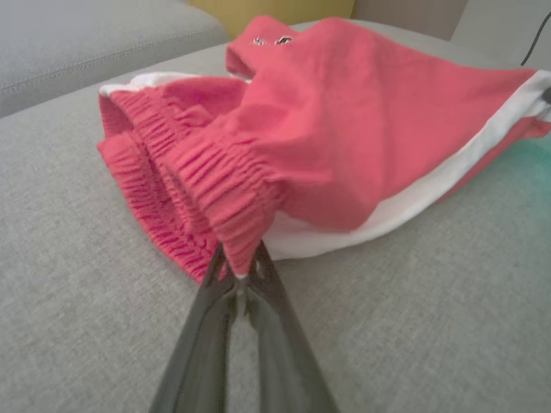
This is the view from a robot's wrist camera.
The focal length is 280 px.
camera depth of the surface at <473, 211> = 0.174 m
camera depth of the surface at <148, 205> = 0.125 m
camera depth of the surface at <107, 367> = 0.090 m
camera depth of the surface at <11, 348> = 0.087 m
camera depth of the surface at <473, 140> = 0.175 m
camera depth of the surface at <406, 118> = 0.177 m
